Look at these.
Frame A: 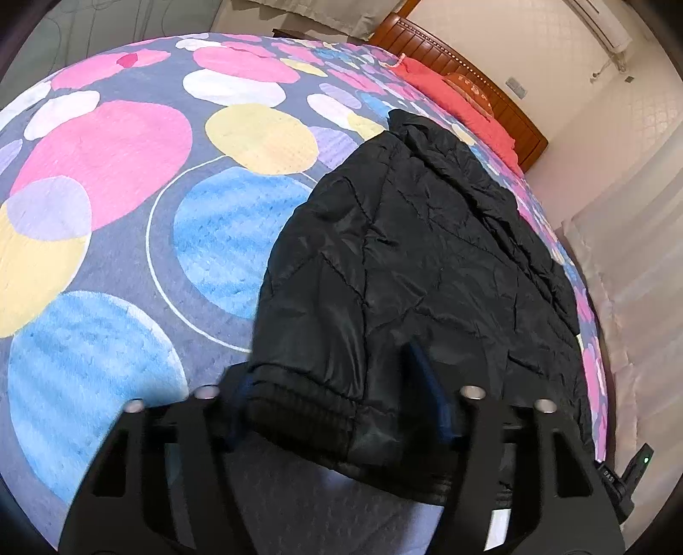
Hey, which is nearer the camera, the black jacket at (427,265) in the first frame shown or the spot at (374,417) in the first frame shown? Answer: spot at (374,417) in the first frame shown
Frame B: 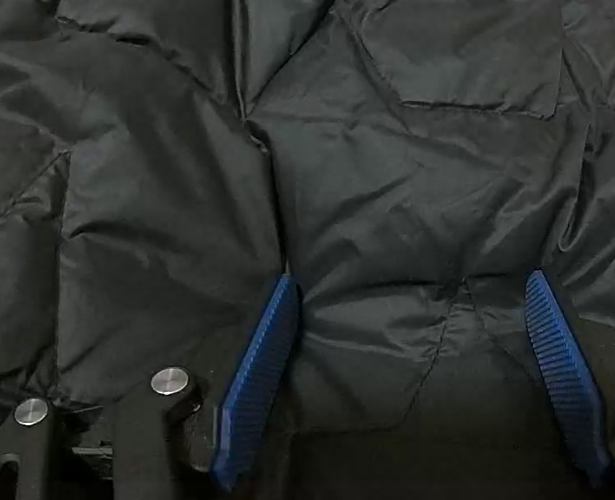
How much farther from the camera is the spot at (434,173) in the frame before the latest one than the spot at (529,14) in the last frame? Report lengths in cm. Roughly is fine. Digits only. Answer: 13
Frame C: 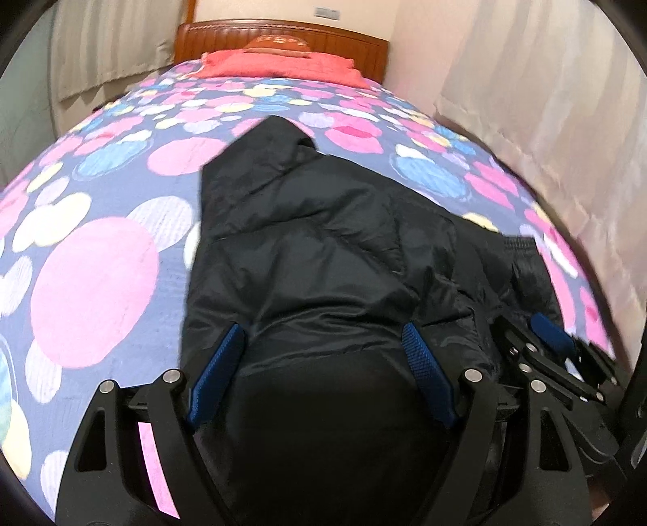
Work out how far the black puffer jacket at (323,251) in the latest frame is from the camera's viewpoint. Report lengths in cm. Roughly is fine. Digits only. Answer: 12
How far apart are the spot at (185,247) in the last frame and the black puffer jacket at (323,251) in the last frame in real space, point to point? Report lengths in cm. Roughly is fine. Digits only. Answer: 15
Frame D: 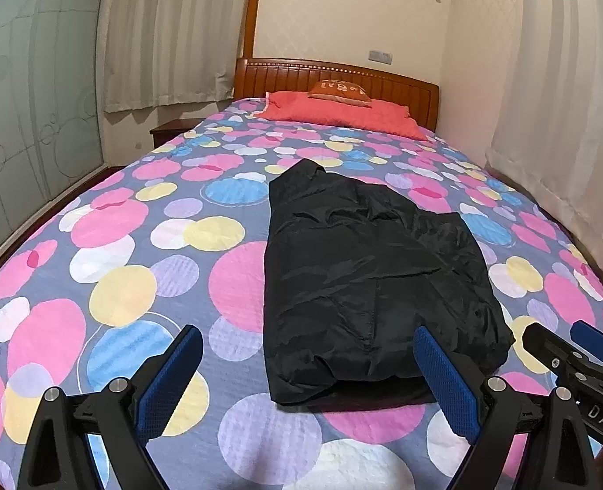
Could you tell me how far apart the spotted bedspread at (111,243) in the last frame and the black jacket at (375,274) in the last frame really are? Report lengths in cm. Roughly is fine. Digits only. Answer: 41
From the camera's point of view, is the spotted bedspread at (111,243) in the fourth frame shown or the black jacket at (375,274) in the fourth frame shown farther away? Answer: spotted bedspread
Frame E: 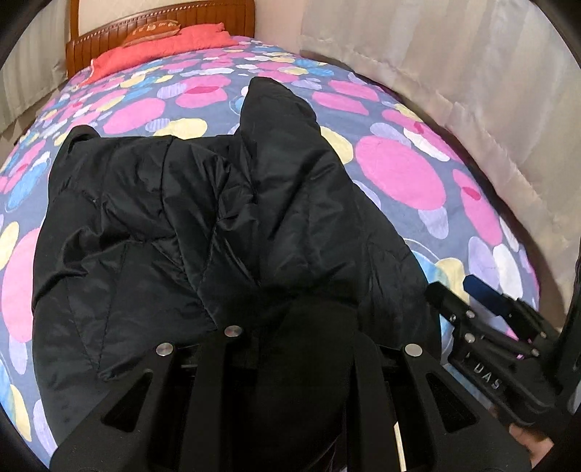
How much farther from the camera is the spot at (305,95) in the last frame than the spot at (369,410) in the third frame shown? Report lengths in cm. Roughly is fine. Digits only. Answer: 36
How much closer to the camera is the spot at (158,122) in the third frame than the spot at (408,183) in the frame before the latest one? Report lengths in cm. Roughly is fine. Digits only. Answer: 29
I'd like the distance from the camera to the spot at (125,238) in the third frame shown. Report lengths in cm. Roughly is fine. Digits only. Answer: 19
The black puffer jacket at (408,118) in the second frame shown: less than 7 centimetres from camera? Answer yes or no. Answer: No.
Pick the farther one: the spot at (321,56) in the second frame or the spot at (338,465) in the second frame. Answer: spot at (321,56) in the second frame
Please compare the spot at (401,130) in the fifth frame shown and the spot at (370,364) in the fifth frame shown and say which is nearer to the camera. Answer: spot at (370,364) in the fifth frame shown
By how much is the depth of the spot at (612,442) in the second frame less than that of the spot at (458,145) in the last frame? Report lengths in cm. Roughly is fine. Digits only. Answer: 34
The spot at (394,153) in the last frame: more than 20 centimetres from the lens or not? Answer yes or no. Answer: Yes.
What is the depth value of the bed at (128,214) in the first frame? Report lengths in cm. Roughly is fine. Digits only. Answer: 11
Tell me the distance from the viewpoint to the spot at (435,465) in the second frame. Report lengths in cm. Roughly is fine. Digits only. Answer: 10
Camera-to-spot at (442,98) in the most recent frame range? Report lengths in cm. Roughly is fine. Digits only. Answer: 37
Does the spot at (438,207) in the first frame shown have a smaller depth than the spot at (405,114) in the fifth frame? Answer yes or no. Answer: Yes.
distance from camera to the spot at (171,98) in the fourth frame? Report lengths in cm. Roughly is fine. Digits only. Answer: 166
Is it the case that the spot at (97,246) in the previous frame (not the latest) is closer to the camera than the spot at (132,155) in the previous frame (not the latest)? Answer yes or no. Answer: Yes.
